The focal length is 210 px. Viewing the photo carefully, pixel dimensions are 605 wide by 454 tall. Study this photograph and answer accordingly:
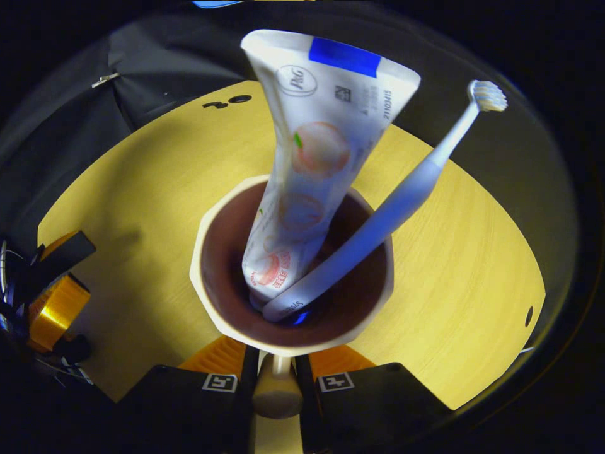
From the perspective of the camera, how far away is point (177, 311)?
0.520 feet

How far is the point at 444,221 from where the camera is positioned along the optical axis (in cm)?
22.1

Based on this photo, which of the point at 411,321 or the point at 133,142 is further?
the point at 133,142

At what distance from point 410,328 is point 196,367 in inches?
7.50

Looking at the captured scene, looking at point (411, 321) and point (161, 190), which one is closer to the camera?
point (411, 321)

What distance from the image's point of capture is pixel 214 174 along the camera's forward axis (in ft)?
0.81

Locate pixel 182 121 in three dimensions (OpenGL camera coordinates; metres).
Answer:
(-0.252, 0.270, -0.329)

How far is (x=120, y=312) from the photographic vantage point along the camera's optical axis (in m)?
0.14

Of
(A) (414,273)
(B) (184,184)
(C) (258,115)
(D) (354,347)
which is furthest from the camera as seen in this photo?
(C) (258,115)

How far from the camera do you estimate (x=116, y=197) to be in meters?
0.23

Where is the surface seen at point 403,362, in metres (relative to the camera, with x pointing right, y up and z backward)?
(0.110, -0.151, -0.141)

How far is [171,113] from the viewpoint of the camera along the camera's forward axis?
36.2cm

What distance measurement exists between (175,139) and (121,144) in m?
0.21

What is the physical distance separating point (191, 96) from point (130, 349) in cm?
80.3

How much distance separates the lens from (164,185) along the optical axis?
23.6 centimetres

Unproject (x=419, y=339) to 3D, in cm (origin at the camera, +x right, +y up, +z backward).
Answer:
(12.8, -12.8, -15.3)

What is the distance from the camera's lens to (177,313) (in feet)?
0.52

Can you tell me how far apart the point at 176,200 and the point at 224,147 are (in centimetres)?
12.1

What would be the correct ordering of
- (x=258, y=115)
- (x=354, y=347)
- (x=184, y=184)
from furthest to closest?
(x=258, y=115) → (x=184, y=184) → (x=354, y=347)

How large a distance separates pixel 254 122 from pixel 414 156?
11.16 inches

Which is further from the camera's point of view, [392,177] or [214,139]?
[214,139]

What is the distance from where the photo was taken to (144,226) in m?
0.20

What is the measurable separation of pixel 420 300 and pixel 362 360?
134mm
